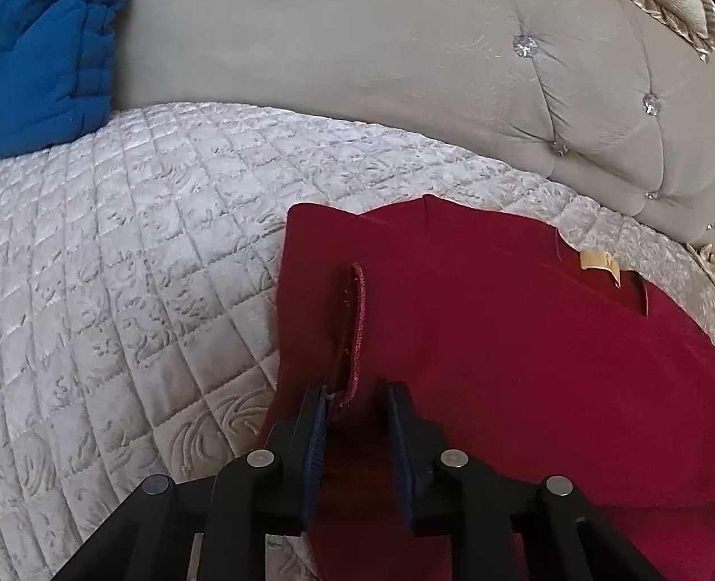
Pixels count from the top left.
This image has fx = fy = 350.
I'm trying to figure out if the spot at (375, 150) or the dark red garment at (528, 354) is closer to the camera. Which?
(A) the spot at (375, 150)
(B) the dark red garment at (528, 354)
B

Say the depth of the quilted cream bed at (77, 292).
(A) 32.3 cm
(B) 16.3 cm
B

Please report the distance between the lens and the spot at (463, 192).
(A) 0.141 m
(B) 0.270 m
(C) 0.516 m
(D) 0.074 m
B

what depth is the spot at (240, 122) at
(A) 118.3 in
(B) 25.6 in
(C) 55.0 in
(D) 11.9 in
D

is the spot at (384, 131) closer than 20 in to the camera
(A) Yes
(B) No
A

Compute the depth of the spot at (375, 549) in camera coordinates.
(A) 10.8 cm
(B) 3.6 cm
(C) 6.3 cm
A

